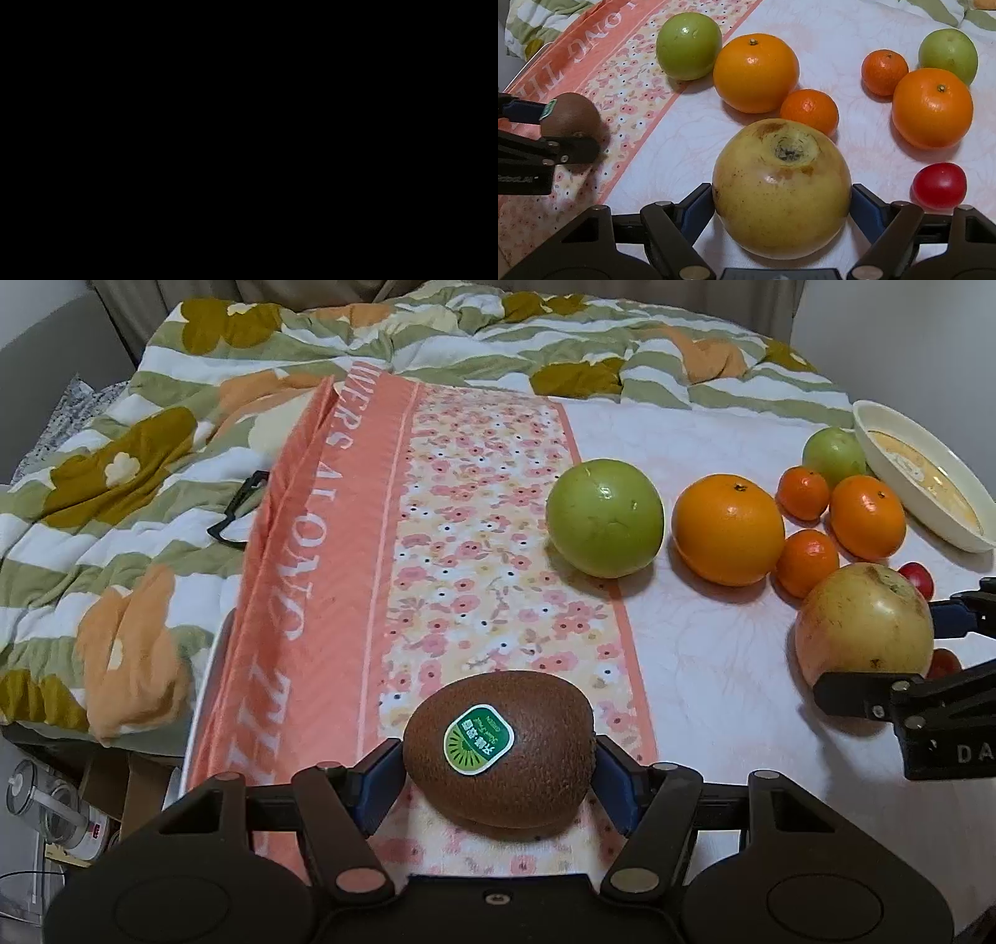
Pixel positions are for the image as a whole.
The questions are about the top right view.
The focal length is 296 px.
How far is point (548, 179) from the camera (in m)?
0.120
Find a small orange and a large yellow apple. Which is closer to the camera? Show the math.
Small orange: pixel (809, 111), depth ≈ 17.5 cm
Large yellow apple: pixel (782, 188), depth ≈ 10.8 cm
Comparison: 10.8 < 17.5
Answer: large yellow apple
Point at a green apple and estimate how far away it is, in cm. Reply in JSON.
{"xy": [689, 46], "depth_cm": 20.7}
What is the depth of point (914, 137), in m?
0.174
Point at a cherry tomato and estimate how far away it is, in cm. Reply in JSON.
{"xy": [938, 186], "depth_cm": 15.2}
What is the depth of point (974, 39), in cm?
25.9
